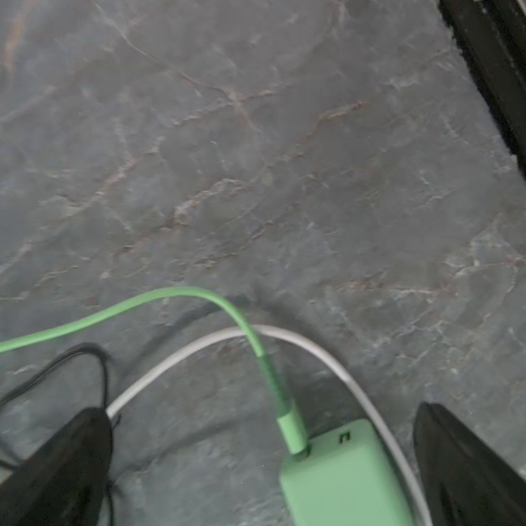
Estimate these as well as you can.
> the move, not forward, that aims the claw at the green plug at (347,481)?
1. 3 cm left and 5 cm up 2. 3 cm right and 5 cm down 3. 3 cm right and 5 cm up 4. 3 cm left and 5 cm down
2
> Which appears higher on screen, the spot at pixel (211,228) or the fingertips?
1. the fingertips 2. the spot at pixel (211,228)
2
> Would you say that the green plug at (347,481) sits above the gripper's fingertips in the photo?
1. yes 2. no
2
